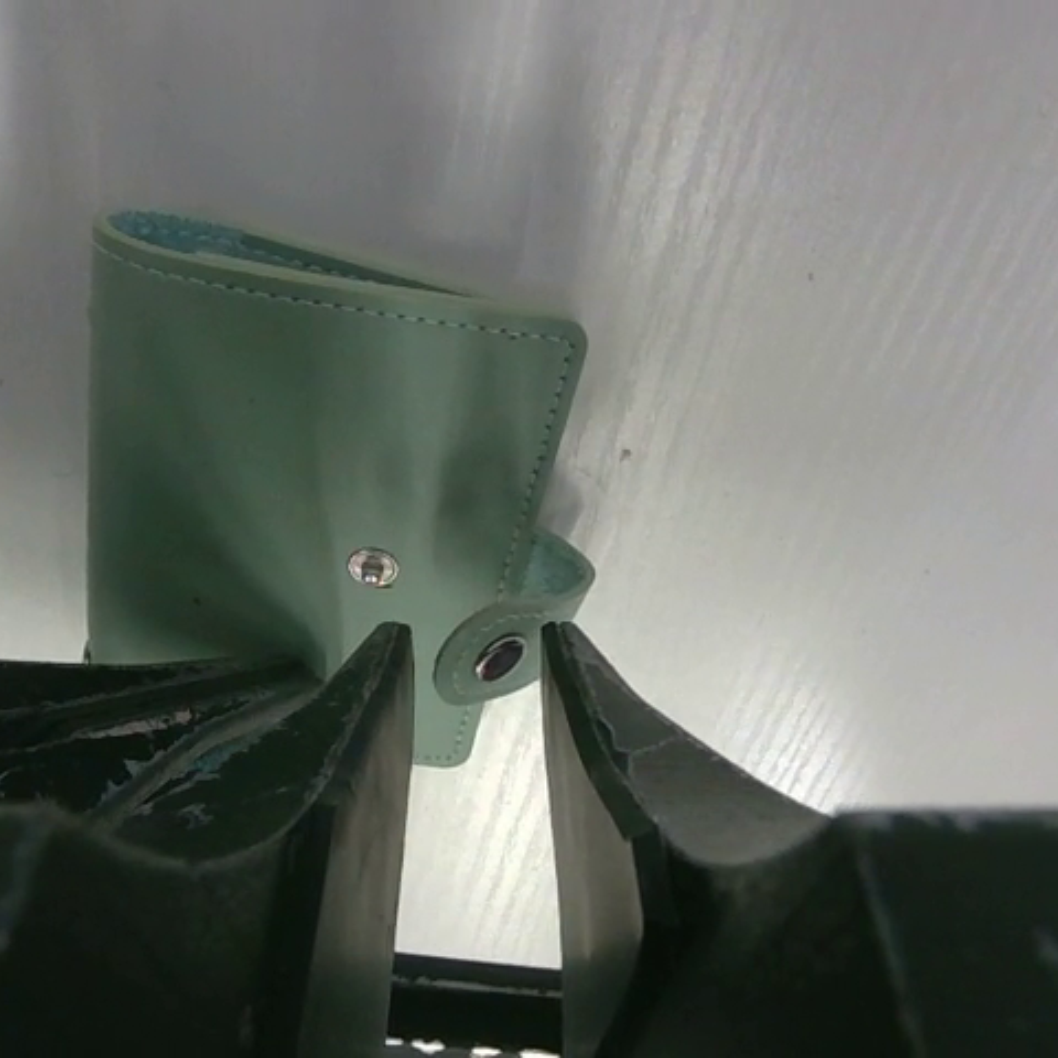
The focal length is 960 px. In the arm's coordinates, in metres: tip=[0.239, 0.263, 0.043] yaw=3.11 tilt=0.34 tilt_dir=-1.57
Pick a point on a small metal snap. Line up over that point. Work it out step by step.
Small metal snap: at (505, 651)
Where the gripper would land: (476, 566)
Error right in the picture ≈ 0.006 m
Error up in the picture ≈ -0.021 m
Picture right, in the arm's axes = (cos(yaw), sin(yaw)) = (cos(3.11), sin(3.11)) = (-1.000, 0.032)
Picture up, in the arm's axes = (-sin(yaw), cos(yaw)) = (-0.032, -1.000)
Move = error right · picture right + error up · picture up = 0.006 · (-1.000, 0.032) + (-0.021) · (-0.032, -1.000) = (-0.005, 0.021) m
Target = tip + move = (0.239, 0.263) + (-0.005, 0.021) = (0.234, 0.284) m
Distance to move = √((-0.005)² + 0.021²) = 0.022 m
Lined up already (within 0.02 m)? 0.022 ≥ 0.02, so no
